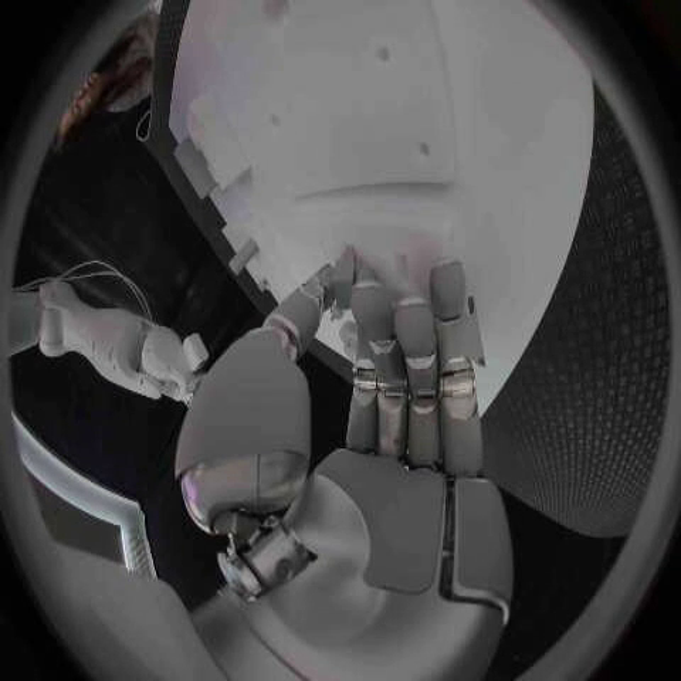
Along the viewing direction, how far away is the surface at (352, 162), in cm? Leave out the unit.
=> 7.4
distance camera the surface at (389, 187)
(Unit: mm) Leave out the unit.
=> 80
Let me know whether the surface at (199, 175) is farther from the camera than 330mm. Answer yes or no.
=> No.
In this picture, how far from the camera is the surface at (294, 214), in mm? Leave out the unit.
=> 138
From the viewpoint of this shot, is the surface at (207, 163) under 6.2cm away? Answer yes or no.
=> No.
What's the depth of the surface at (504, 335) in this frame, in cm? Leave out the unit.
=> 9.2
